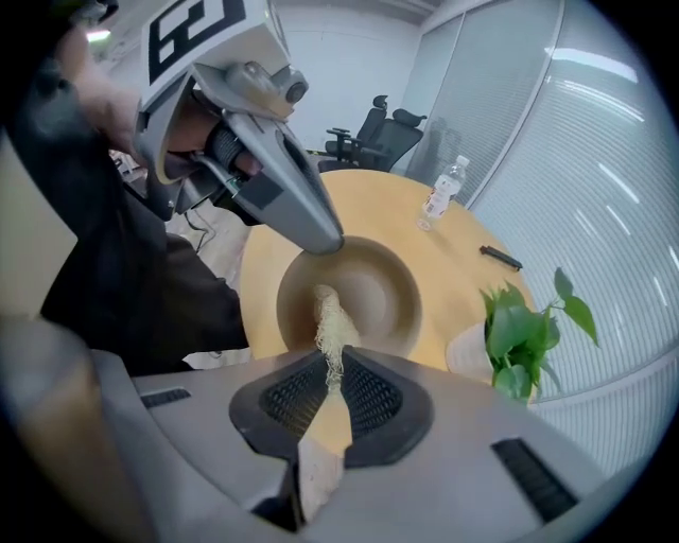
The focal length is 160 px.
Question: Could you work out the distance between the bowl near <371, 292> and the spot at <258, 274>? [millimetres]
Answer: approx. 217 millimetres

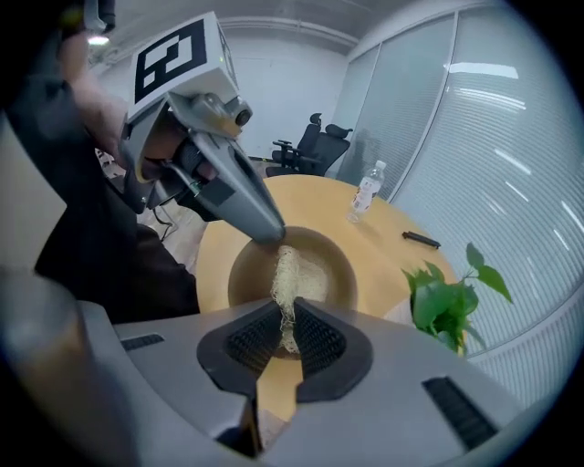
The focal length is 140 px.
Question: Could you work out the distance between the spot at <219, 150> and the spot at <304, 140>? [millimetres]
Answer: approx. 2390 millimetres

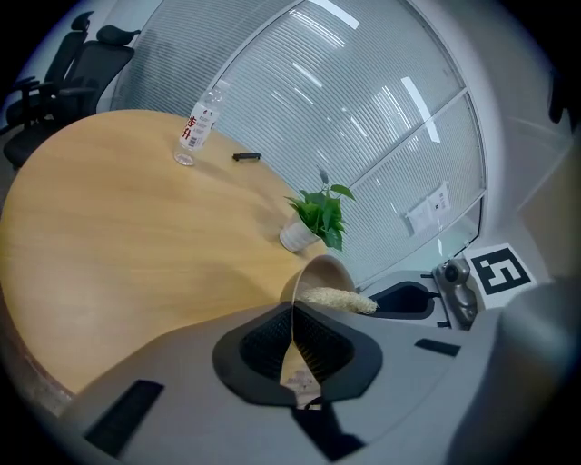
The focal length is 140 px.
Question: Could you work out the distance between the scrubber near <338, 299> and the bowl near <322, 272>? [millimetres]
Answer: approx. 47 millimetres

